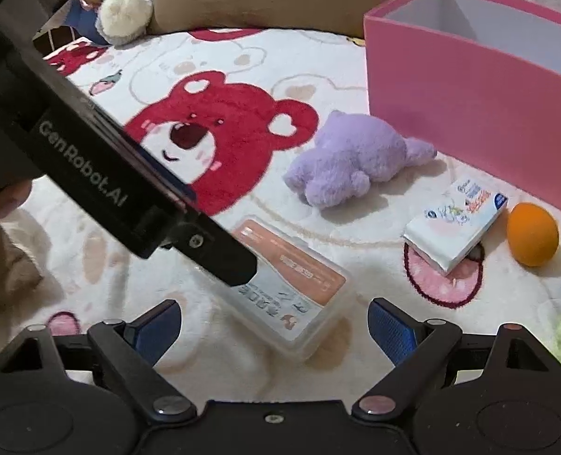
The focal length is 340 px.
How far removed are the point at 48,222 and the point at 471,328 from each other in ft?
1.185

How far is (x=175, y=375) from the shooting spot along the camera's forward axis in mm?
179

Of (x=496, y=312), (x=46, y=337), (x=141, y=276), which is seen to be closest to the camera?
(x=46, y=337)

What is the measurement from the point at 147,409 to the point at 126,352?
0.023 meters

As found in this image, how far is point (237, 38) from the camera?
509mm

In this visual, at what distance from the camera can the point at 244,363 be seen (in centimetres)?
17.9

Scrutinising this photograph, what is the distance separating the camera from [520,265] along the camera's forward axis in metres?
0.180

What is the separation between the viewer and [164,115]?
385mm

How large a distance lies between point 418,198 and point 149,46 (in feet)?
1.957

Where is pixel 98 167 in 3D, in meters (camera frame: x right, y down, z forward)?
(-0.056, -0.018, 0.096)

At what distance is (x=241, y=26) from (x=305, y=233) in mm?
468

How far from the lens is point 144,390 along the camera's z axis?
0.199ft

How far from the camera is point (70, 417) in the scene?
48 millimetres

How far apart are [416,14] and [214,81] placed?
263 mm

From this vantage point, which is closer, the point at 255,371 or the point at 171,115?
the point at 255,371

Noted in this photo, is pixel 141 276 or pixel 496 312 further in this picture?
pixel 141 276

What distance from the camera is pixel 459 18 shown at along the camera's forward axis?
315 mm

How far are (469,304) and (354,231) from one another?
3.61 inches

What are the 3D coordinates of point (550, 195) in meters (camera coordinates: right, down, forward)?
(0.203, -0.024, 0.203)

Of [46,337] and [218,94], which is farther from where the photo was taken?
[218,94]

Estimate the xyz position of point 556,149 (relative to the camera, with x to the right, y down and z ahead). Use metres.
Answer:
(0.189, -0.053, 0.179)

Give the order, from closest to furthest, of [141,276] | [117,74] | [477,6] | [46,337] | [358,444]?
[358,444]
[46,337]
[141,276]
[477,6]
[117,74]

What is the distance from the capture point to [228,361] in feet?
0.596
